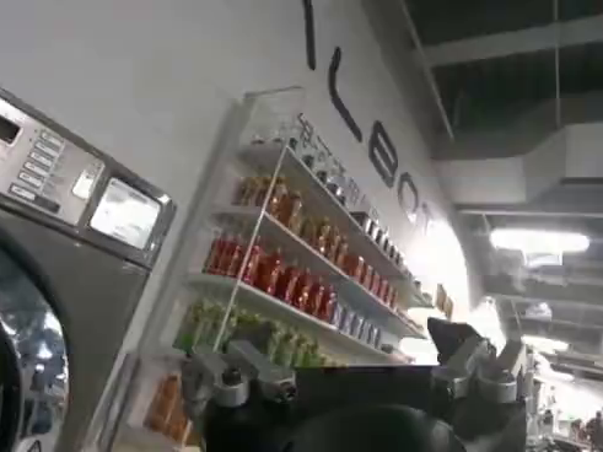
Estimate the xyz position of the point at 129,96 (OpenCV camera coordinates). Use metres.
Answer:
(-0.692, -0.522, 1.708)

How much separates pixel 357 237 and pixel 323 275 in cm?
42.0

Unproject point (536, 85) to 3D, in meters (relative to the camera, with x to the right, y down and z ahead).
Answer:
(2.631, -1.576, 4.368)

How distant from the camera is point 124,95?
5.537 feet

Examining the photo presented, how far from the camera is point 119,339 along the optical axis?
0.702 metres

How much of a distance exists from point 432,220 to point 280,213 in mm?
3671

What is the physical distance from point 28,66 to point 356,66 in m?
2.485

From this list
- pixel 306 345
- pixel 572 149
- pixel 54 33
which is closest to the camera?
pixel 54 33

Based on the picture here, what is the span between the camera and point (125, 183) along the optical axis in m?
0.688

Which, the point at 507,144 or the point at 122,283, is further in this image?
the point at 507,144

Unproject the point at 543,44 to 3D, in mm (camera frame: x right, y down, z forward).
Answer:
(2062, -1543, 3315)

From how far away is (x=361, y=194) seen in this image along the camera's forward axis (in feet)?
11.369

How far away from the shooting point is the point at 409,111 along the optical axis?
14.253 feet

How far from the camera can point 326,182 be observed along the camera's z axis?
7.188ft

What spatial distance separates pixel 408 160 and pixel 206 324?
319.3cm

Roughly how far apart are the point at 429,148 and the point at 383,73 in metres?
1.508

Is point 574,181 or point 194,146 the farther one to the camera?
point 574,181

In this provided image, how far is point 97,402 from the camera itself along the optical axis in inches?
26.53

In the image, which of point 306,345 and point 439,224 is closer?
point 306,345

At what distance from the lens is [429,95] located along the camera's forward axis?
4.847 meters

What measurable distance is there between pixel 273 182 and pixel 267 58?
97.9 cm

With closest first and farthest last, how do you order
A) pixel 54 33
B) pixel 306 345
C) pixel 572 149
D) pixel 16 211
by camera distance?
pixel 16 211
pixel 54 33
pixel 306 345
pixel 572 149

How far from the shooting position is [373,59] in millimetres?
3605
